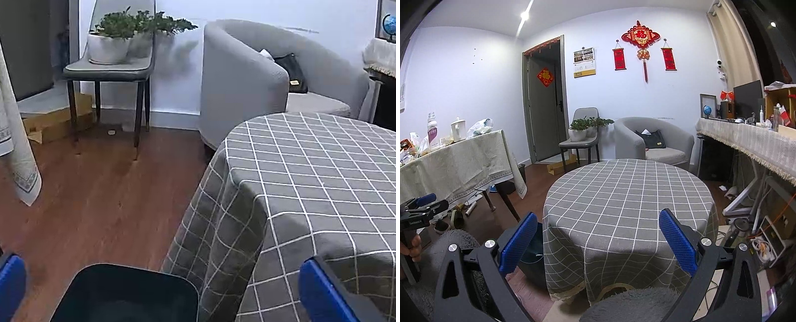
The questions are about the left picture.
Q1. Which is farther away in this picture, the dark teal square plastic bin @ (124, 318) or the surface at (27, 125)? Use a full sentence.
A1. Comparing the dark teal square plastic bin @ (124, 318) with the surface at (27, 125), the object at greater depth is the surface at (27, 125).

Q2. Which is farther away in this picture, the surface at (140, 100) or the surface at (165, 58)? Use a full sentence.
A2. Comparing the surface at (140, 100) with the surface at (165, 58), the object at greater depth is the surface at (165, 58).

Q3. distance from camera to the surface at (144, 65)? Use a full sentence.
A3. The surface at (144, 65) has a depth from the camera of 160 cm.

Q4. Of the surface at (337, 60) and the surface at (335, 36), which has the smaller depth? Use a full sentence.
A4. In the depth comparison of the surface at (337, 60) and the surface at (335, 36), the closer one is the surface at (337, 60).

Q5. In the actual world, the dark teal square plastic bin @ (124, 318) is how far from the surface at (27, 125)? Use a full sentence.
A5. A straight line from the dark teal square plastic bin @ (124, 318) to the surface at (27, 125) would be 156 cm long.

Q6. Camera-to-surface at (284, 48) range? Use a full sentence.
A6. The distance between the camera and the surface at (284, 48) comes out to 171 cm.

